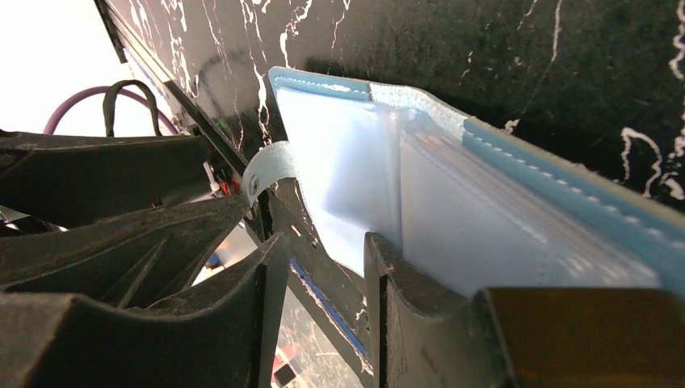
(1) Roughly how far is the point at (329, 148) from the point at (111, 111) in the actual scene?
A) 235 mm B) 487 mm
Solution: A
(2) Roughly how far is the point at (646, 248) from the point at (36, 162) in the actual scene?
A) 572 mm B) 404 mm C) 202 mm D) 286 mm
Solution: C
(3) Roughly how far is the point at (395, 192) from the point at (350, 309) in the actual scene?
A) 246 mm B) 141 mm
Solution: B
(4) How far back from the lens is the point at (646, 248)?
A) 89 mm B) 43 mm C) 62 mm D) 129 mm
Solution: C
